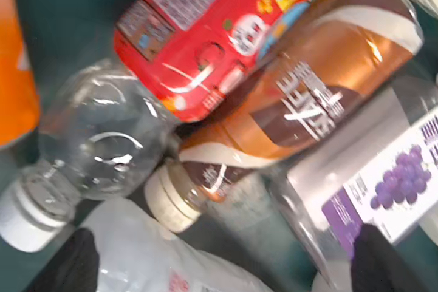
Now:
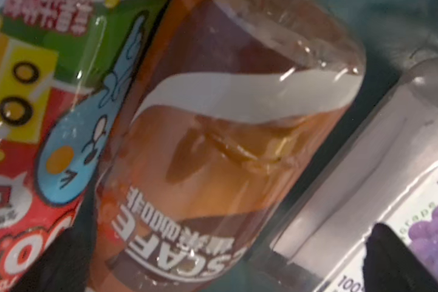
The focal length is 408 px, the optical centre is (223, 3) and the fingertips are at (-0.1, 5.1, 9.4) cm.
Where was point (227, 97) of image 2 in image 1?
[377, 20]
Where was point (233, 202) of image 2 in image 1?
[353, 81]
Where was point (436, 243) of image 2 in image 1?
[406, 170]
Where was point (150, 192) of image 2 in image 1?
[313, 65]
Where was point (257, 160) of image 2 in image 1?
[377, 59]
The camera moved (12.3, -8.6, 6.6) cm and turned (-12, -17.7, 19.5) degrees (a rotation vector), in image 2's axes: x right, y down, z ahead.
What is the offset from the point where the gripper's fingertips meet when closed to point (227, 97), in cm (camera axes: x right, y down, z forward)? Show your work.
In image 1: (377, 20)
Lens distortion: small
Without the rotation = (377, 20) rotated by (12, 17.7, -19.5) degrees = (531, -160)
Parallax in x = 531 − 227 = 304 px
Pixels from centre = 531 − 223 = 308 px
Depth = (focal length × move right − pixels from centre × move ahead) / parallax = (408 × 12.3 − 308 × 6.6) / 304 = (5018.4 − 2032.8) / 304 = 2985.6 / 304 = 9.8 cm
Right of the camera ≈ 0.1 cm
Down from the camera ≈ 2.1 cm
Offset = (right, down, depth) − fingertips = (0.1, 2.1, 9.8) − (-0.1, 5.1, 9.4) = (0.2, -3.0, 0.4) cm
Would closing now pinch that exact spot? no
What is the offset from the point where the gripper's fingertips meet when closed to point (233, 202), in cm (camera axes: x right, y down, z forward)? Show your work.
In image 1: (353, 81)
Lens distortion: small
Without the rotation = (353, 81) rotated by (12, 17.7, -19.5) degrees = (517, -78)
Parallax in x = 517 − 233 = 284 px
Pixels from centre = 517 − 223 = 294 px
Depth = (focal length × move right − pixels from centre × move ahead) / parallax = (408 × 12.3 − 294 × 6.6) / 284 = (5018.4 − 1940.4) / 284 = 3078 / 284 = 10.8 cm
Right of the camera ≈ 0.3 cm
Down from the camera ≈ 4.9 cm
Offset = (right, down, depth) − fingertips = (0.3, 4.9, 10.8) − (-0.1, 5.1, 9.4) = (0.4, -0.2, 1.4) cm
Would closing now pinch that exact spot? maybe
